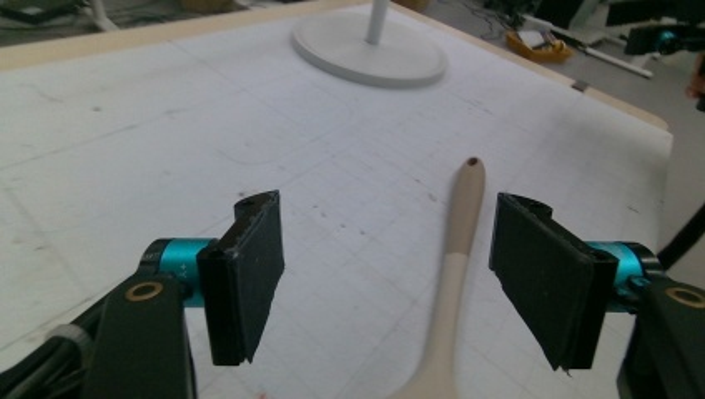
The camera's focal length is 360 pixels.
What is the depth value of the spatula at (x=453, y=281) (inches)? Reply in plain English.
Relative to the camera, the spatula at (x=453, y=281) sits at a depth of 9.3 inches.
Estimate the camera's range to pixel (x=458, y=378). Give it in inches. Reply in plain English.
The distance from the camera to pixel (x=458, y=378) comes out to 7.5 inches.
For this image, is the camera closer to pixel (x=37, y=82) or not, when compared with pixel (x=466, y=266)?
no
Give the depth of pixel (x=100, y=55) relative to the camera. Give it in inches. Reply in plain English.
The distance from the camera to pixel (x=100, y=55) comes out to 14.0 inches.
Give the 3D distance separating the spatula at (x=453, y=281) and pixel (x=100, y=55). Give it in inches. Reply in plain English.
Between the spatula at (x=453, y=281) and pixel (x=100, y=55), the distance is 15.4 inches.
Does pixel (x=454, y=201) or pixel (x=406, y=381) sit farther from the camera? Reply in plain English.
Ranking pixel (x=454, y=201) and pixel (x=406, y=381) by depth, the farther comes out as pixel (x=454, y=201).
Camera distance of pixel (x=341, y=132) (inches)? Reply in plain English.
The camera is separated from pixel (x=341, y=132) by 13.2 inches.
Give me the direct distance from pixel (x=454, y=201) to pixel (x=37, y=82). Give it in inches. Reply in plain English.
Pixel (x=37, y=82) lies at a distance from pixel (x=454, y=201) of about 14.4 inches.
